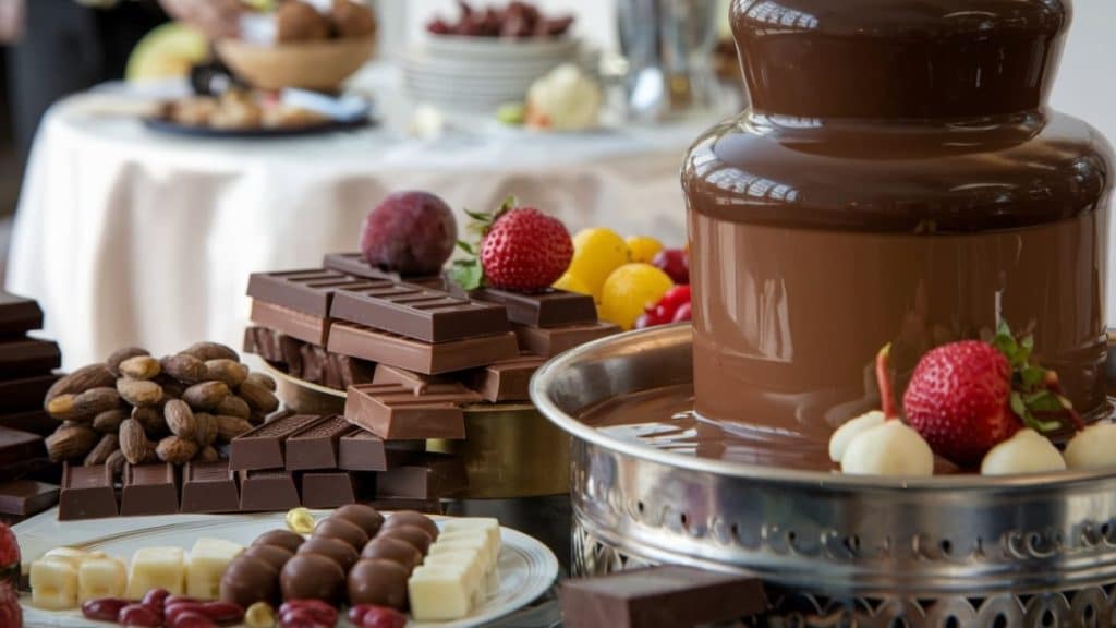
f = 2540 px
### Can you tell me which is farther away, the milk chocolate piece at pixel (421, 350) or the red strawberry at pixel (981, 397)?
I think the milk chocolate piece.

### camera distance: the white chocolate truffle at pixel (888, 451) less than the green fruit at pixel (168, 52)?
yes

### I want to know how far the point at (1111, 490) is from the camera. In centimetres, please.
About 85.0 cm from the camera.

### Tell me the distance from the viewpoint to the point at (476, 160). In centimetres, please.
Around 184.5 cm.

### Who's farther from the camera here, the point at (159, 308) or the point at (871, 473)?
The point at (159, 308) is the farther one.

